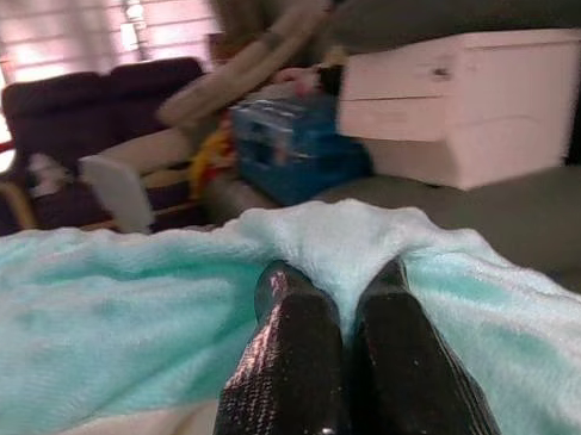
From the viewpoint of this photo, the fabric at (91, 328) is 126 millimetres away.
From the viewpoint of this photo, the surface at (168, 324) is 120 millimetres away.
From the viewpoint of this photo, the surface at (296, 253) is 98 millimetres away.
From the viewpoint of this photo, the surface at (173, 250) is 128 millimetres away.
